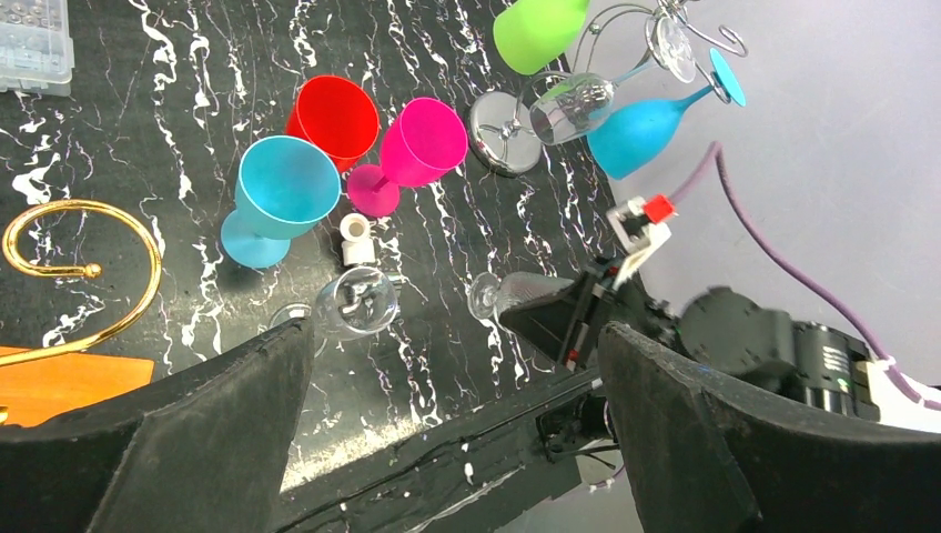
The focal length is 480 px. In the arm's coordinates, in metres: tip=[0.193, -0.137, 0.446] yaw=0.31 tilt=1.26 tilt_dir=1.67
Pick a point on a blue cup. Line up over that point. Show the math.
Blue cup: pixel (289, 177)
Where the gripper would land: (228, 395)
Gap right in the picture ≈ 0.008 m
Gap up in the picture ≈ 0.199 m
Picture right, in the arm's axes = (cos(yaw), sin(yaw)) = (cos(0.31), sin(0.31)) = (0.952, 0.305)
Picture up, in the arm's axes = (-sin(yaw), cos(yaw)) = (-0.305, 0.952)
Move = gap right · picture right + gap up · picture up = 0.008 · (0.952, 0.305) + 0.199 · (-0.305, 0.952) = (-0.053, 0.192) m
Target = tip + move = (0.193, -0.137) + (-0.053, 0.192) = (0.140, 0.055) m
Length of the move = √((-0.053)² + 0.192²) = 0.199 m
Already lined up (within 0.02 m)? 0.199 ≥ 0.02, so no
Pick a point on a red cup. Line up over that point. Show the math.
Red cup: pixel (334, 113)
Where the gripper would land: (228, 395)
Gap right in the picture ≈ 0.042 m
Gap up in the picture ≈ 0.278 m
Picture right, in the arm's axes = (cos(yaw), sin(yaw)) = (cos(0.31), sin(0.31)) = (0.952, 0.305)
Picture up, in the arm's axes = (-sin(yaw), cos(yaw)) = (-0.305, 0.952)
Move = gap right · picture right + gap up · picture up = 0.042 · (0.952, 0.305) + 0.278 · (-0.305, 0.952) = (-0.045, 0.277) m
Target = tip + move = (0.193, -0.137) + (-0.045, 0.277) = (0.148, 0.140) m
Length of the move = √((-0.045)² + 0.277²) = 0.281 m
Already lined up (within 0.02 m)? 0.281 ≥ 0.02, so no
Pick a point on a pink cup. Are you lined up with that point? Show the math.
Pink cup: pixel (423, 132)
Where the gripper would land: (228, 395)
Gap right in the picture ≈ 0.147 m
Gap up in the picture ≈ 0.294 m
Picture right, in the arm's axes = (cos(yaw), sin(yaw)) = (cos(0.31), sin(0.31)) = (0.952, 0.305)
Picture up, in the arm's axes = (-sin(yaw), cos(yaw)) = (-0.305, 0.952)
Move = gap right · picture right + gap up · picture up = 0.147 · (0.952, 0.305) + 0.294 · (-0.305, 0.952) = (0.050, 0.325) m
Target = tip + move = (0.193, -0.137) + (0.050, 0.325) = (0.243, 0.188) m
Length of the move = √(0.050² + 0.325²) = 0.329 m
Lined up (within 0.02 m)? 0.329 ≥ 0.02, so no
